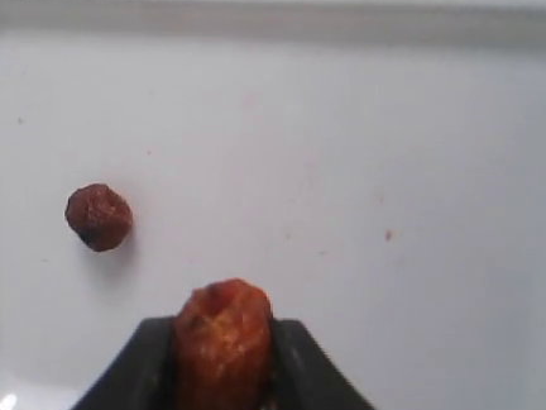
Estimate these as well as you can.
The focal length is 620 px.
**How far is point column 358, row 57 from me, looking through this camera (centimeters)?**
around 23.0 centimeters

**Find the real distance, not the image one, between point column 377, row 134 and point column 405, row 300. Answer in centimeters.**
around 6.6 centimeters

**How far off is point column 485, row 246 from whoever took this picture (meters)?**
around 0.243 meters

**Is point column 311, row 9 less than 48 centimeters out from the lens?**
yes

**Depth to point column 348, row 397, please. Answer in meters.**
around 0.089 meters

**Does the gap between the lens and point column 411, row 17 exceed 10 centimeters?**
yes

